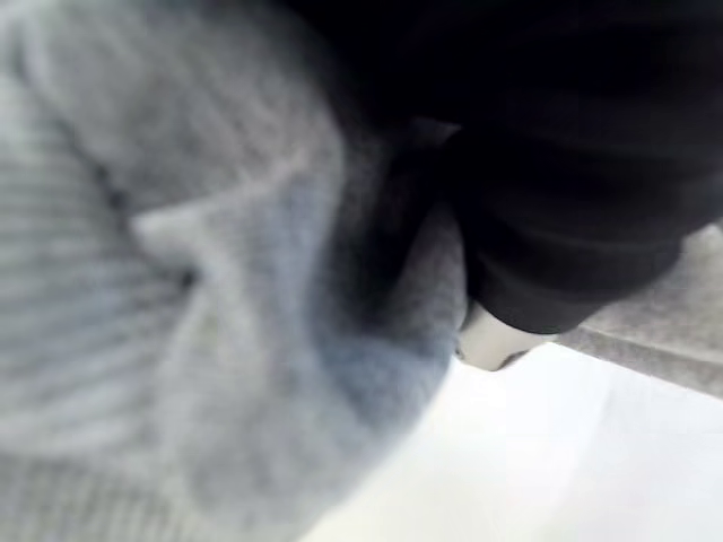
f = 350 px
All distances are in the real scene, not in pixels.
- distance between pixel x=316, y=176 and pixel x=329, y=448: 5cm
- measured depth of pixel x=316, y=176: 7cm
- lens-to-pixel x=329, y=448 distance: 6cm
- pixel x=296, y=150 observed depth: 6cm
- estimated depth of pixel x=240, y=290: 6cm
